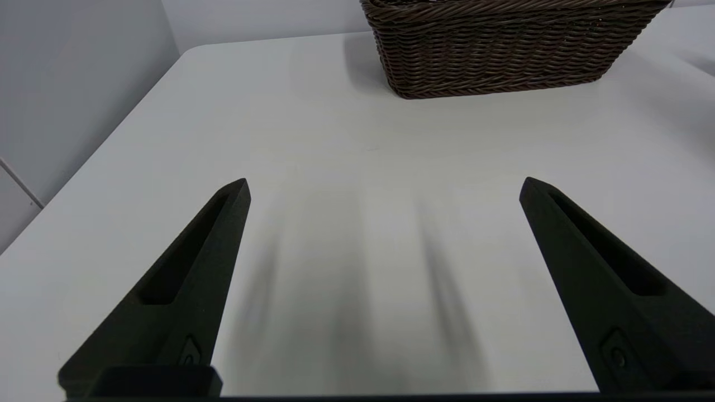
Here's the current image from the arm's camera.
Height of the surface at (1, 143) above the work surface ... 0.05 meters.
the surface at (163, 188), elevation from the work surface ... 0.00 meters.
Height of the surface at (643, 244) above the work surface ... 0.00 meters.
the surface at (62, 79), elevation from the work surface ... 0.06 meters.
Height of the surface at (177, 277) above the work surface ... 0.12 meters.
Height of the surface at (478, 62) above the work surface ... 0.04 meters.
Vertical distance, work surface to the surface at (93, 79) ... 0.05 meters.
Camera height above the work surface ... 0.18 meters.
